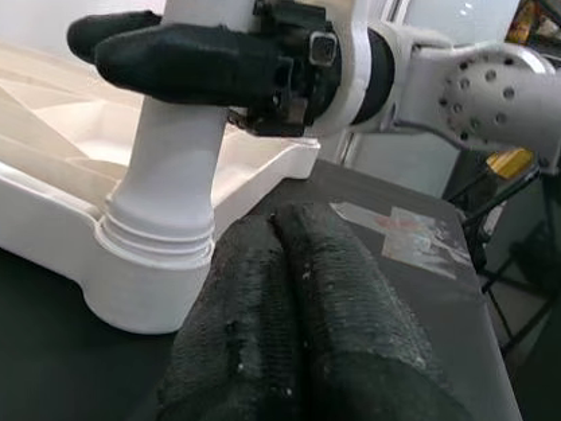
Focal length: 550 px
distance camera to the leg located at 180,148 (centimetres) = 22.5
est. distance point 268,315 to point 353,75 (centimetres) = 19.6
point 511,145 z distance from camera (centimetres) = 27.7
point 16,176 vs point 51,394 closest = point 51,394
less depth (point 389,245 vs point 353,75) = point 353,75
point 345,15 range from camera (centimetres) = 23.8
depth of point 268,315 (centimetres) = 6.7
